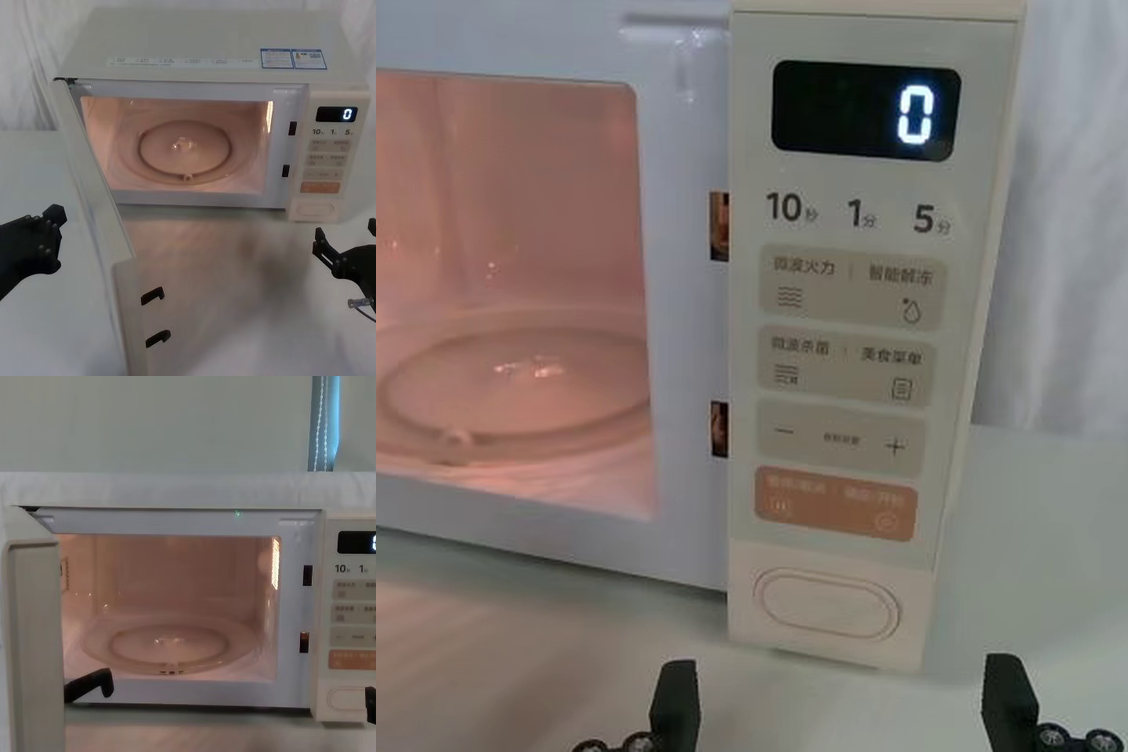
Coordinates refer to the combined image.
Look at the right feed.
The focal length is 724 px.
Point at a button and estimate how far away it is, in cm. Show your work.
Pixel: (828, 606)
Edge pixels: (756, 591), (898, 617)
Size in pixels = √((898 - 756)² + (617 - 591)²) = 144 px
Real size ≈ 5.7 cm
Depth = focal length · real size / size in pixels = 724 · 5.7 / 144 = 28.7 cm
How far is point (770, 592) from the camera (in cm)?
28.5
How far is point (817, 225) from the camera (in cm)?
21.8
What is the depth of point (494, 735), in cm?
26.6
